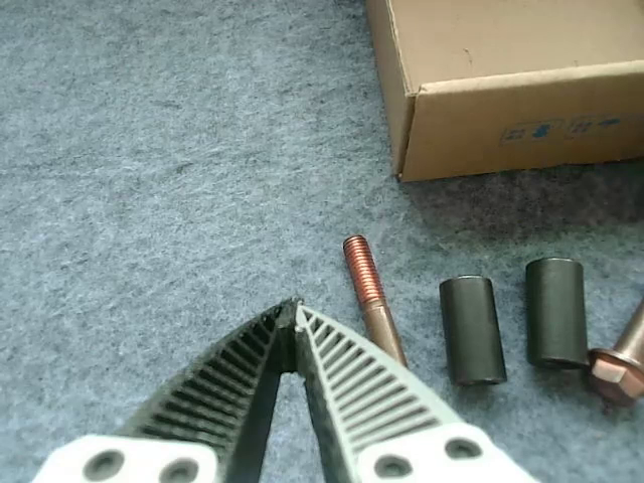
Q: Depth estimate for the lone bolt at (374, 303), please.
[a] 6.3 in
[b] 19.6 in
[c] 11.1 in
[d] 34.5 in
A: a
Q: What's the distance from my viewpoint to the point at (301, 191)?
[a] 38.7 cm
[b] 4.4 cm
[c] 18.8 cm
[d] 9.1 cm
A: c
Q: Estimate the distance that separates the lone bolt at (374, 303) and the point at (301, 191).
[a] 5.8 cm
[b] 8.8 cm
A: a
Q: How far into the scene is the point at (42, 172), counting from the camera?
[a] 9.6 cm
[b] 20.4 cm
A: b
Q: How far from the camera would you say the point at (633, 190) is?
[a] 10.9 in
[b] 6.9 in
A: b
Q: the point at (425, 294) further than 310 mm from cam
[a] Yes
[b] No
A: b
